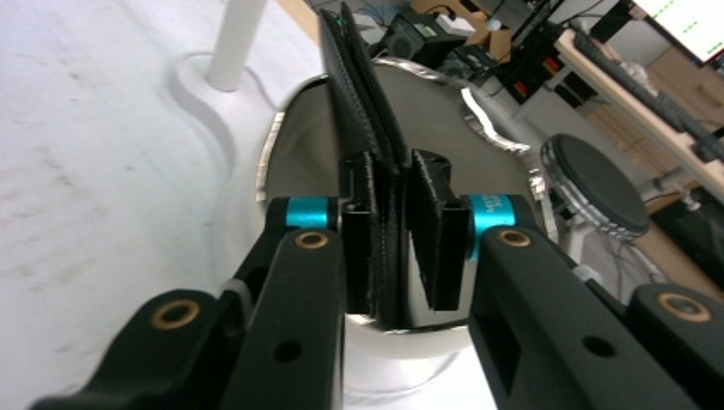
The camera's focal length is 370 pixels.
Operator: How far away from the viewer does the white bowl at pixel (282, 180) sit? Measure in millimeters.
Robot: 149 mm.
Operator: For point (499, 35) and the wallet-like card holder at pixel (359, 94), which is farther from the camera?
Robot: Point (499, 35).
Operator: Calculate the distance from point (499, 35) to point (48, 152). Measure in millimeters.
Robot: 2509 mm.
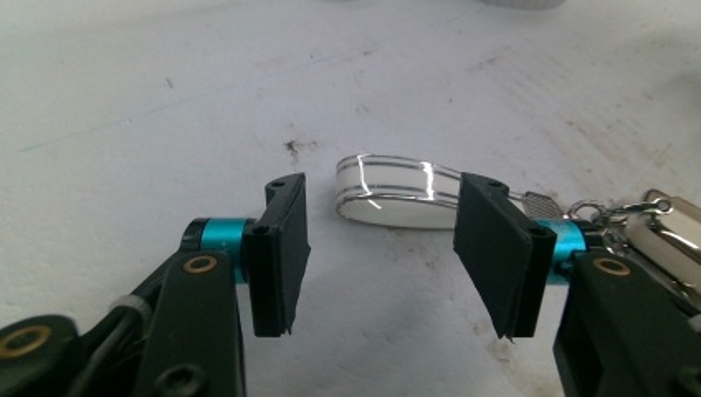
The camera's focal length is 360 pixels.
Operator: How far away from the viewer does point (139, 258) sit? Measure in millimeters.
Robot: 107 mm.
Operator: For point (562, 83) and the fob at pixel (662, 235), which is farther from the camera?
Robot: Point (562, 83).
Operator: Calculate the distance from point (458, 348) to the fob at pixel (662, 235). Measure in millimeters.
Robot: 91 mm.
